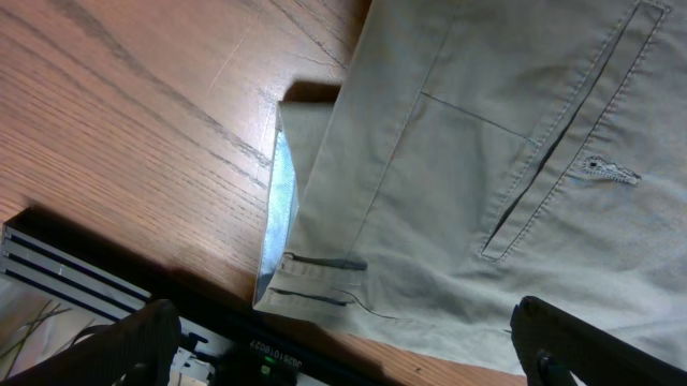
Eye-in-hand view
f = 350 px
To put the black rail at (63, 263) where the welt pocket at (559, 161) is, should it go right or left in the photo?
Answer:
right
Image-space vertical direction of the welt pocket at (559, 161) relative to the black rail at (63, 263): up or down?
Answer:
up
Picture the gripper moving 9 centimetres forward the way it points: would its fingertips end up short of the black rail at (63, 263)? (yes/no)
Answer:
yes
